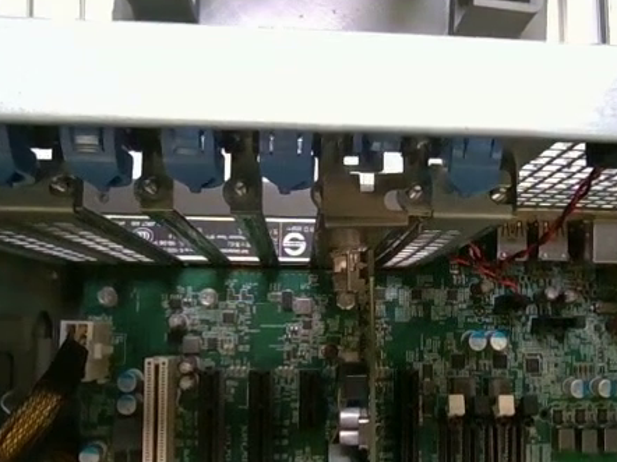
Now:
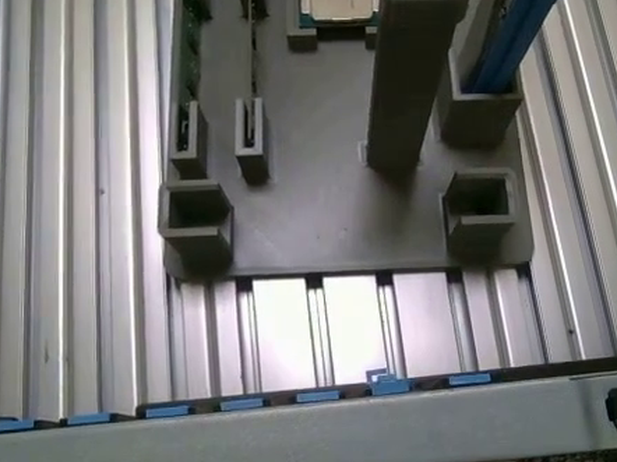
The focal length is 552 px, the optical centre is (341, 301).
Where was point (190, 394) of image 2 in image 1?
hidden
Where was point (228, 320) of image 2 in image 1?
hidden
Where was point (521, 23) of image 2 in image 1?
out of view
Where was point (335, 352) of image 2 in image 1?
hidden
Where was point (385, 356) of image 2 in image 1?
hidden
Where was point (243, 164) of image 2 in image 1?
out of view
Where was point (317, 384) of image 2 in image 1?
hidden
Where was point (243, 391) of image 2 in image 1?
hidden
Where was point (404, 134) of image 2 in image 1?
out of view
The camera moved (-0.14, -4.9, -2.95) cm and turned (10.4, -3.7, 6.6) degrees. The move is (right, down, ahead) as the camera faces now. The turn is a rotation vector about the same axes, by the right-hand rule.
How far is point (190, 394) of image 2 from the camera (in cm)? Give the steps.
Match in image 1: hidden, so can't triangulate
Depth by eye: about 29.4 cm
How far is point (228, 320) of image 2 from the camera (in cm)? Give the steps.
Match in image 1: hidden, so can't triangulate
Depth by eye: about 30.6 cm
